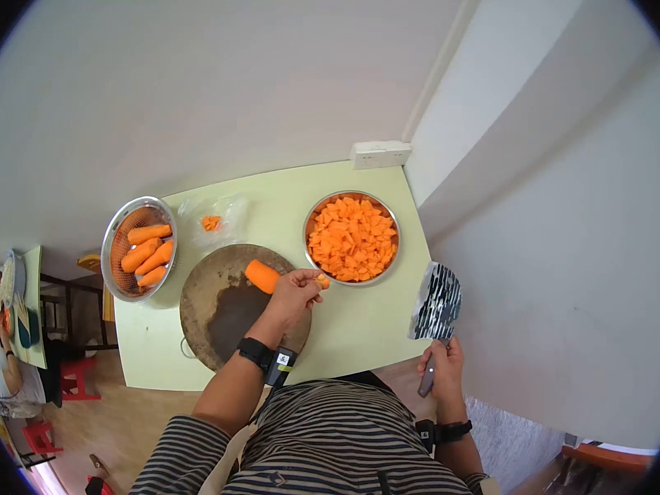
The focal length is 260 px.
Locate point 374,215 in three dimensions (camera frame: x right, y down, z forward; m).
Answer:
(0.114, -0.081, 0.641)

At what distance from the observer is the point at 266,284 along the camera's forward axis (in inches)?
21.91

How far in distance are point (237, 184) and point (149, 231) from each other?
0.29m

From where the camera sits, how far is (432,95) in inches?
18.27

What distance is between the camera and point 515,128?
340 millimetres

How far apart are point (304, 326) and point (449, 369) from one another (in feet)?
1.08

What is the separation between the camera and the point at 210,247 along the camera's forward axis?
1.977 ft

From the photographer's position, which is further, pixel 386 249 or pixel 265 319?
pixel 386 249

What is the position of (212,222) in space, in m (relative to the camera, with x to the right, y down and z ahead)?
(-0.312, -0.066, 0.625)

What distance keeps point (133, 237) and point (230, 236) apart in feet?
1.03

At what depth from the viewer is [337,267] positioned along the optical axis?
0.59 metres

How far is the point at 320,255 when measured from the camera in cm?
60.6

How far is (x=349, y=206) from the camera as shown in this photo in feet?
2.11

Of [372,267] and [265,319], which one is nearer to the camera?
[265,319]

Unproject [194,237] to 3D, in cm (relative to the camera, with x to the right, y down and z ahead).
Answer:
(-34.4, -2.5, 58.2)

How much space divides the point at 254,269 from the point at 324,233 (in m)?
0.19

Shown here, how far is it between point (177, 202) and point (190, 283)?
21.2cm

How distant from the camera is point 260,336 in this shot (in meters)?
0.38

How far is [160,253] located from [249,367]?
1.413ft

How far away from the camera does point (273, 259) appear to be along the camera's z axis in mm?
592
